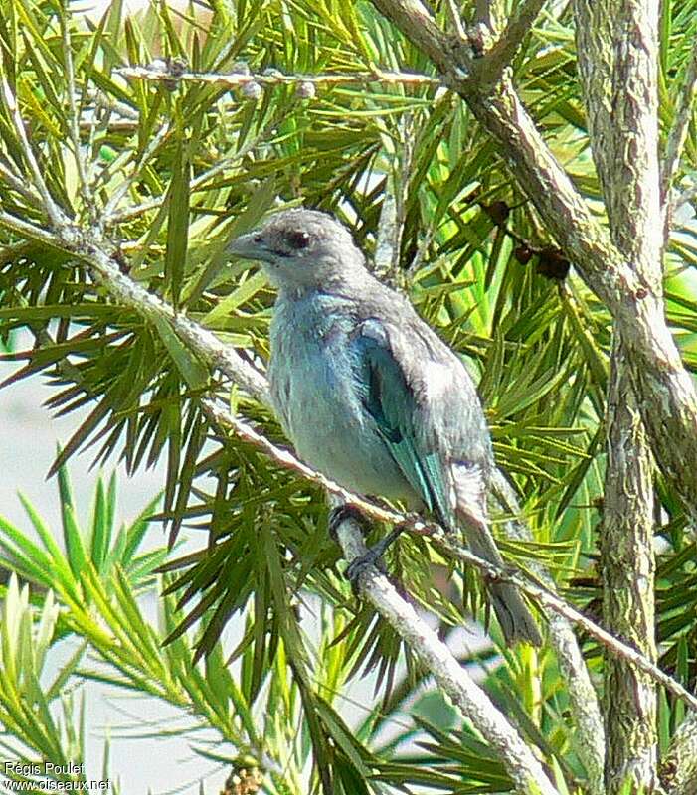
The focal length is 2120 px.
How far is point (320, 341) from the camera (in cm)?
66.8
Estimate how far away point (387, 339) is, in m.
0.65
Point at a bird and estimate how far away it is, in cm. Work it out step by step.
Pixel: (374, 390)
Edges: (266, 220), (538, 643)
Size in the image = √((538 − 266)² + (643 − 220)²) = 503 px
Real size ≈ 15.5 cm
Depth = focal length × real size ÷ size in the image = 2120 × 15.5 ÷ 503 = 65.3 cm
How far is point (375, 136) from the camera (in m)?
0.55
